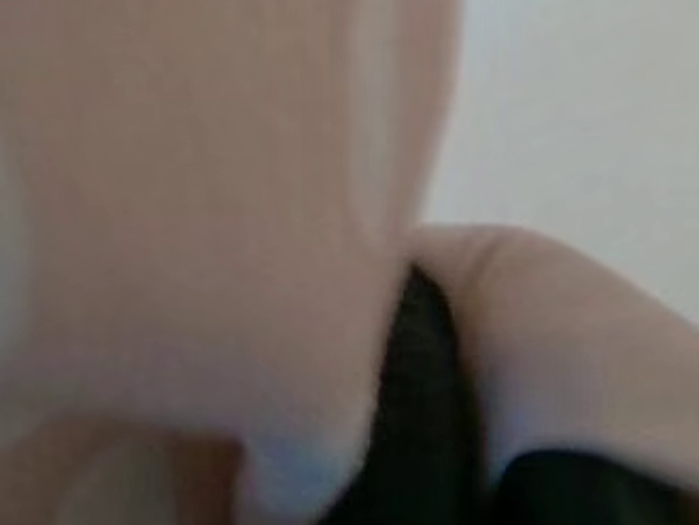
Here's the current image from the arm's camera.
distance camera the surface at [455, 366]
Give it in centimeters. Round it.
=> 8 cm
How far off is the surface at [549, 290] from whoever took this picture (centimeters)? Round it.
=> 9 cm
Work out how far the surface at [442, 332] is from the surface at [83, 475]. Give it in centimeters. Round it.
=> 3 cm
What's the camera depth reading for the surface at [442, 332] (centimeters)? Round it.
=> 8 cm
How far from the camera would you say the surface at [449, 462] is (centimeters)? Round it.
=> 7 cm
